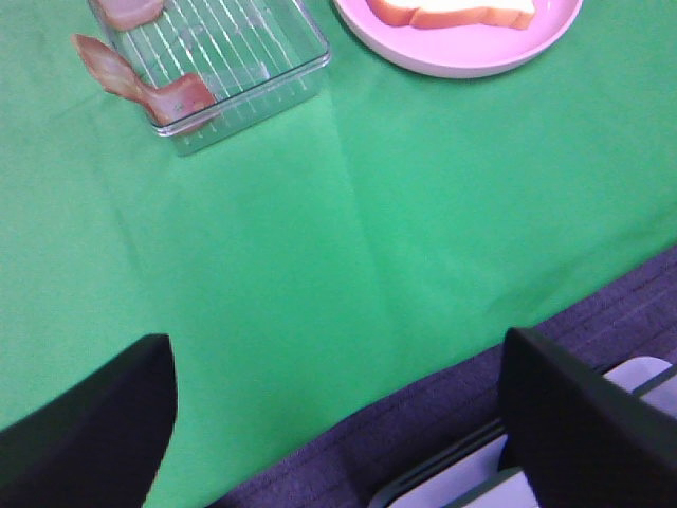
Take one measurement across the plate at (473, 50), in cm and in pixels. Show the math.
Real size ≈ 15.0 cm
Opposite edges: (360, 39), (559, 39)
Apparent size = 559 - 360 = 199 px
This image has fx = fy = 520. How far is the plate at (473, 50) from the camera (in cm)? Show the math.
Depth = focal length * real size / apparent size = 520 * 15.0 / 199 = 39.2 cm
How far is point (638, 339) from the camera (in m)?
0.968
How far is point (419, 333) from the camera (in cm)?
35.3
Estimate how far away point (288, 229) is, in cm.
37.1
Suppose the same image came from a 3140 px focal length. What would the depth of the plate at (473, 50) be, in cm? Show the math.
Depth = focal length * real size / apparent size = 3140 * 15.0 / 199 = 236.7 cm
